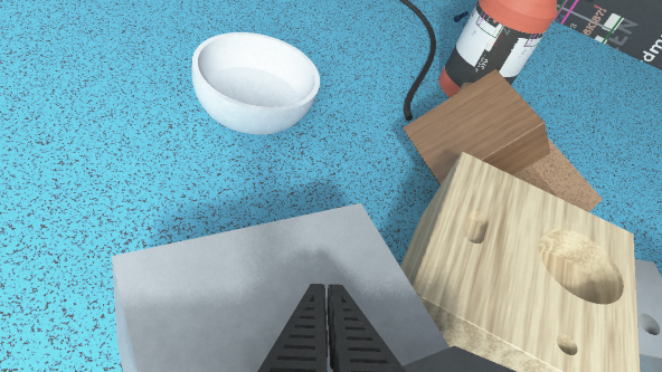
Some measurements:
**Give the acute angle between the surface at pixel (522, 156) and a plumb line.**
0 deg

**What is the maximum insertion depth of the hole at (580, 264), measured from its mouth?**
2.2 cm

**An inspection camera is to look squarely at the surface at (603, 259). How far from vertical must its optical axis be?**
89 deg

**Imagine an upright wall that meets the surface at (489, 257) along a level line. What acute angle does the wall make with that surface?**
90 deg

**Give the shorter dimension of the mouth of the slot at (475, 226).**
1.2 cm

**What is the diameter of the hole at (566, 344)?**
1.0 cm

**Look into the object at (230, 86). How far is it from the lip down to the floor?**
2.7 cm

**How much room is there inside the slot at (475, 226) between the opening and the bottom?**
0.6 cm

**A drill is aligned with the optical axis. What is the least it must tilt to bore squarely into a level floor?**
45 deg

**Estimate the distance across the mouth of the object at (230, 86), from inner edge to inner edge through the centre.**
9.0 cm

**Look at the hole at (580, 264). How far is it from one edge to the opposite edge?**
4.7 cm

